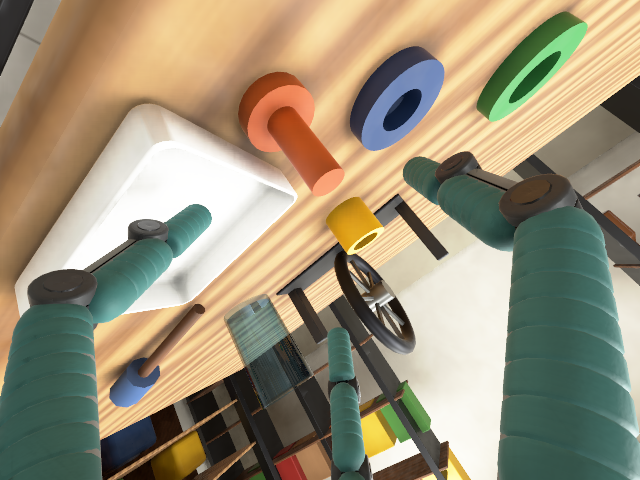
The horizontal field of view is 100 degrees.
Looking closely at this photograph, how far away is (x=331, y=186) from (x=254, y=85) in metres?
0.066

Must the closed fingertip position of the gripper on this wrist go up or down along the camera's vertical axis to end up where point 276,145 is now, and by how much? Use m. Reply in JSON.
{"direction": "up", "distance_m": 0.065}

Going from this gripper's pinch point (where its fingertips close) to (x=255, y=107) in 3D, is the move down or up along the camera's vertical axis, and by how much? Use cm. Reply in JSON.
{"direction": "up", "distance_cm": 7.4}

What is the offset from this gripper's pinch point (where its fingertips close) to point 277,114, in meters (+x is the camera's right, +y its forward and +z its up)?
(-0.022, -0.019, 0.074)

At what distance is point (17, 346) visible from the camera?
2.52 inches

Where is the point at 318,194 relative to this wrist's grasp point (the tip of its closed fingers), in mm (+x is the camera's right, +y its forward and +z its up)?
(1, -21, 30)

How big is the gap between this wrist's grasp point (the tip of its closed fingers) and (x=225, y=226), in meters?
0.100

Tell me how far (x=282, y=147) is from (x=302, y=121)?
1.8cm

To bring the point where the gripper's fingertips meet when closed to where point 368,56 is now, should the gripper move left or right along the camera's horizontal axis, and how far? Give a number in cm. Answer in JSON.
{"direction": "right", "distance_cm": 3.2}

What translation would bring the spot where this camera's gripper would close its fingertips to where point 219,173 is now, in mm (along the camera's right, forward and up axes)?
(-64, 9, 49)

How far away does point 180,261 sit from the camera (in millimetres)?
235

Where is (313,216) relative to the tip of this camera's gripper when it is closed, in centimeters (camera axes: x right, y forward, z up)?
(-0.6, 15.0, 3.3)

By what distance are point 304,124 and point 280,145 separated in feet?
0.057

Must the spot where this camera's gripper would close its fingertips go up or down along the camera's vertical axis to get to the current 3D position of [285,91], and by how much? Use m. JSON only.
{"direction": "up", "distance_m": 0.084}

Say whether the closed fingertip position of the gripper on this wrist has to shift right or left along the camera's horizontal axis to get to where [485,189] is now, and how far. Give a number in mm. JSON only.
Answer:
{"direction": "right", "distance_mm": 52}

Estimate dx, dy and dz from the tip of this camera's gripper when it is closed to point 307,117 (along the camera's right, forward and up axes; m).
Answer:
(-0.006, -0.001, 0.081)

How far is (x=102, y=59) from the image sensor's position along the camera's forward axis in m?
0.103

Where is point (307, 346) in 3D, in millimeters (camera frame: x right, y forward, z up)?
(-157, 3404, -1341)

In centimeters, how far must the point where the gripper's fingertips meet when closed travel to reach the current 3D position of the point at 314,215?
15.3

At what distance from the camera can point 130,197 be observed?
0.154 m
